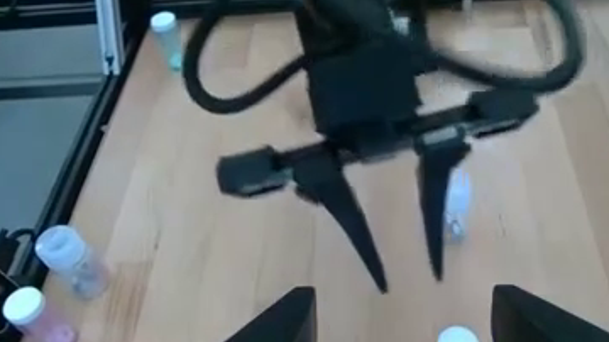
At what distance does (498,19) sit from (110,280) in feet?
1.691

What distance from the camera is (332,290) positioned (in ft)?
1.433

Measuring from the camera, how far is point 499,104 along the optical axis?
290mm

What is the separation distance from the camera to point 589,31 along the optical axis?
61.2 cm

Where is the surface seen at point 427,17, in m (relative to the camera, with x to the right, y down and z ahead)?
(0.152, -0.187, 0.673)

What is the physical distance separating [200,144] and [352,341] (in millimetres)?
273

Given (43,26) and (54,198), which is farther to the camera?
(43,26)

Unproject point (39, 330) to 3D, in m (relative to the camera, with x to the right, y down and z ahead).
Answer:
(-0.195, 0.119, 0.414)

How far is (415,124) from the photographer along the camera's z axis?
0.302m

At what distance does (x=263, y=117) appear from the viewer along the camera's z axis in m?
0.592

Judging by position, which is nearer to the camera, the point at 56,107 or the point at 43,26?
the point at 43,26

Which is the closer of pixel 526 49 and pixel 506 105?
pixel 506 105

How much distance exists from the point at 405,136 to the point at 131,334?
0.281 m

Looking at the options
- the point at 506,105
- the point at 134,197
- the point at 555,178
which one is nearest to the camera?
the point at 506,105

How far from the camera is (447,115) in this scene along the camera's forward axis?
30.7cm

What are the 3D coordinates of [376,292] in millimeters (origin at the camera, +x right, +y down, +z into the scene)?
(59, 97, 429)

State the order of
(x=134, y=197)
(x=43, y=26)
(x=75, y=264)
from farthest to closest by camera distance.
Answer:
1. (x=43, y=26)
2. (x=134, y=197)
3. (x=75, y=264)

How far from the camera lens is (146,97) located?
0.647 m

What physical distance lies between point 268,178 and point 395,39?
105 millimetres

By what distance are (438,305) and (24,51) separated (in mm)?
2421

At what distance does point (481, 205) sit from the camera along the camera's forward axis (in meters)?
0.471

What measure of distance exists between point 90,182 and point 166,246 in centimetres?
12.8

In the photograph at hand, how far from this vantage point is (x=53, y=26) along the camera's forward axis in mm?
783
